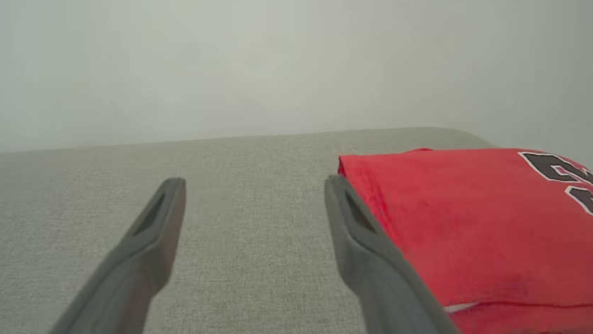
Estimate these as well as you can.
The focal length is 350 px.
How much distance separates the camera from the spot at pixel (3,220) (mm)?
Around 288 mm.
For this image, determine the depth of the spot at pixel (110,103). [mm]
Around 571 mm.
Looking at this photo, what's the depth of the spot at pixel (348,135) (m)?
Around 0.470 m.
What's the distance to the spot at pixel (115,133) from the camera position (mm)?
Around 598 mm.
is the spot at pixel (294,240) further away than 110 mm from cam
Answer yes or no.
Yes.
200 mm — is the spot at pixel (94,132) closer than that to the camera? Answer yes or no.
No.
